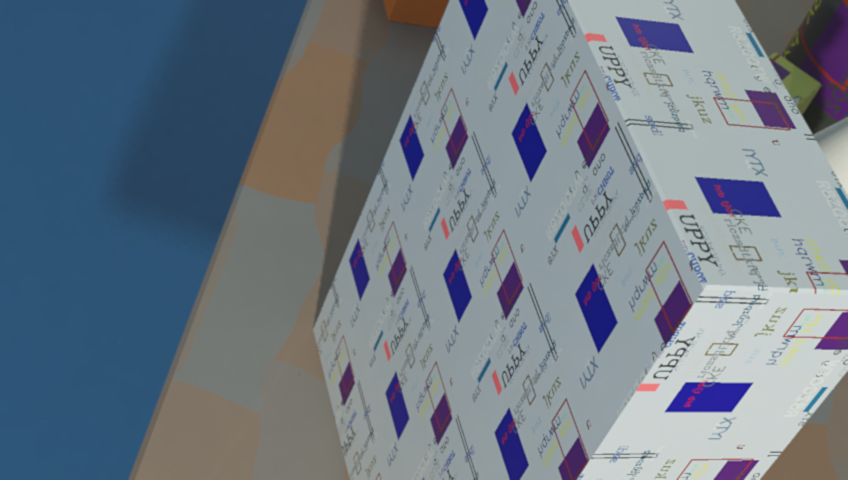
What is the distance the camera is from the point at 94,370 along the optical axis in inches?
53.67

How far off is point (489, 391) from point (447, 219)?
0.199 ft

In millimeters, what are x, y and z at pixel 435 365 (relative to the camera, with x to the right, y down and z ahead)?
(4, 39, 467)

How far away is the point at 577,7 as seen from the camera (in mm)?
395

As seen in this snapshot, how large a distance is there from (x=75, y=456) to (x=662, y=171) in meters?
1.022

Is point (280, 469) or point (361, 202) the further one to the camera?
point (361, 202)

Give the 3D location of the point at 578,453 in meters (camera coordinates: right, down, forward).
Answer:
(0.039, 0.054, 0.381)

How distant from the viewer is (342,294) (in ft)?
1.796

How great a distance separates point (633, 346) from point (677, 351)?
1.4cm

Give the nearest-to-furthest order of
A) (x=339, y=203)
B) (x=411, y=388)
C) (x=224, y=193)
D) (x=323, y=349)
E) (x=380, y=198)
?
(x=411, y=388) < (x=380, y=198) < (x=323, y=349) < (x=339, y=203) < (x=224, y=193)

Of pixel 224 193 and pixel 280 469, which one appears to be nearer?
pixel 280 469

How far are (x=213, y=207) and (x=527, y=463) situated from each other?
3.871 feet

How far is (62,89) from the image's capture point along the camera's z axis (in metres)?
1.607

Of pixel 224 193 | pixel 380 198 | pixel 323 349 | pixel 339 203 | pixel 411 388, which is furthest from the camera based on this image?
pixel 224 193

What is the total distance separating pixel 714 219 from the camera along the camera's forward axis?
35.0cm

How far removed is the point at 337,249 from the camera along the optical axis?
612 mm

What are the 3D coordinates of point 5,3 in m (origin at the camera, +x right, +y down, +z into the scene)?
(-0.466, -0.263, 1.674)

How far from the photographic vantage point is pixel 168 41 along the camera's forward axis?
1.719 m

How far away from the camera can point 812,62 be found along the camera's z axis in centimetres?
70.5

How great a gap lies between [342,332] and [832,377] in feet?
0.709

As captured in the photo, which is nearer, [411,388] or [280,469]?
[411,388]

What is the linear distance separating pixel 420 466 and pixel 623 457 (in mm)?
110

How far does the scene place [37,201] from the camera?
148.4 cm
